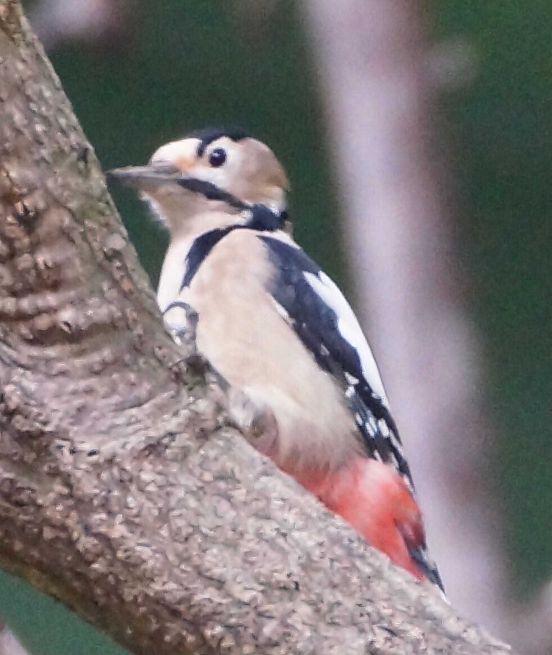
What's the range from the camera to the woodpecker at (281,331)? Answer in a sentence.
It's roughly 536 mm from the lens.
